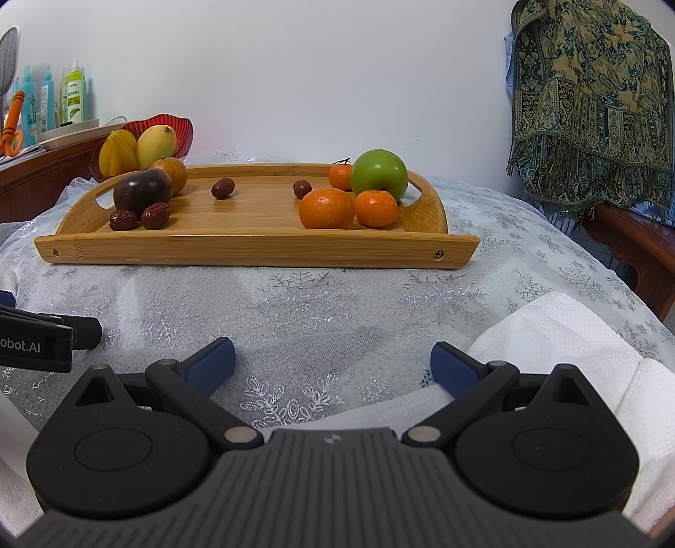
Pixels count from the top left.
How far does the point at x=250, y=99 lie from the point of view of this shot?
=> I'd say 62.6 cm.
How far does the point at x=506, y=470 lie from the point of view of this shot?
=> I'd say 4.0 cm.
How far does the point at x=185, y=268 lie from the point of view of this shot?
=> I'd say 21.0 cm.
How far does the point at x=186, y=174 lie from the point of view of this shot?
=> I'd say 33.5 cm.
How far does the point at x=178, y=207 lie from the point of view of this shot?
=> I'd say 29.7 cm.
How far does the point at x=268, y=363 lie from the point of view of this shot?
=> I'd say 14.6 cm.
